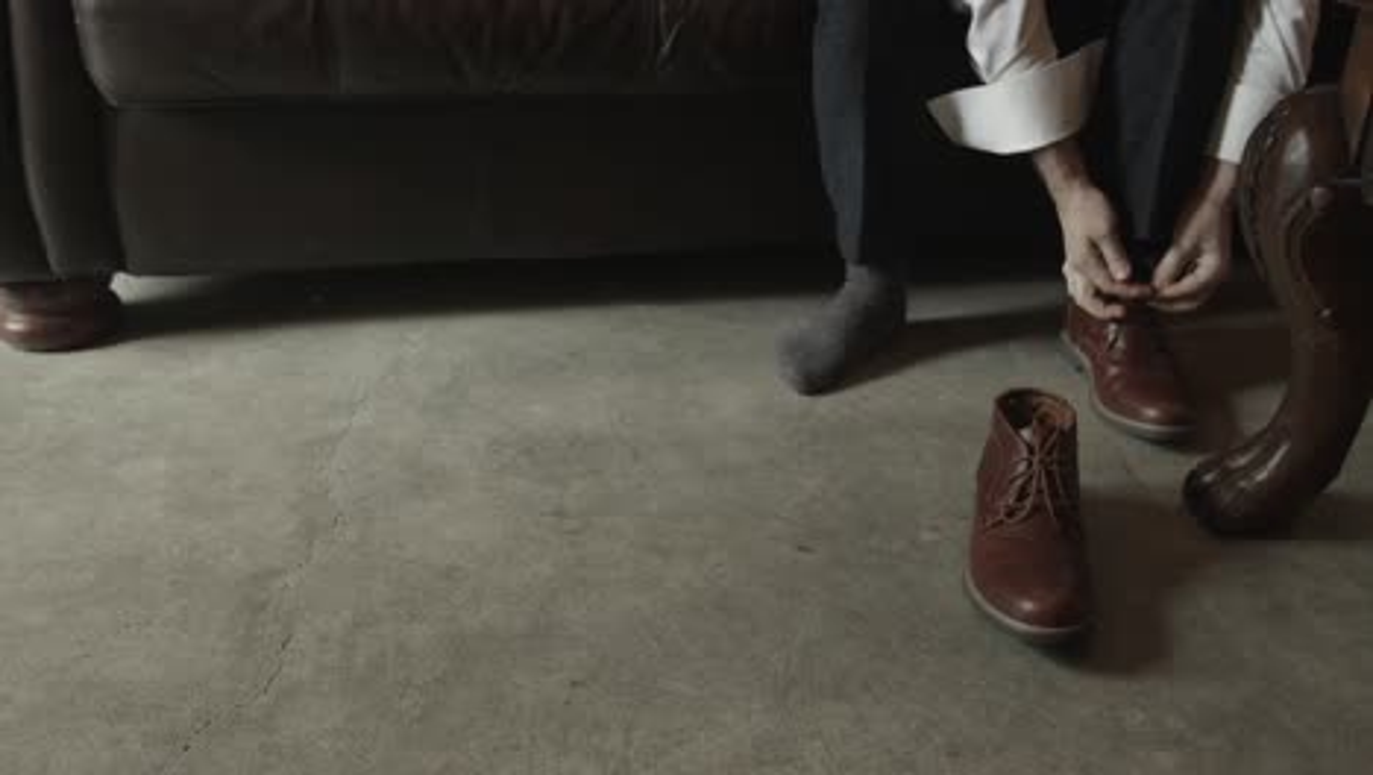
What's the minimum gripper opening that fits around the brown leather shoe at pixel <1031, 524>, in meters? 0.088m.
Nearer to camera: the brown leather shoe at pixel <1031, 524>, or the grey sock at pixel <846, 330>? The brown leather shoe.
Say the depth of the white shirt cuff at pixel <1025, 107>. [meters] 1.743m.
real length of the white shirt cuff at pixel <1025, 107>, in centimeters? 14.8cm.
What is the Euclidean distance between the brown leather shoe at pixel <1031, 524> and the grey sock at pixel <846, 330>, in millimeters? 389mm.
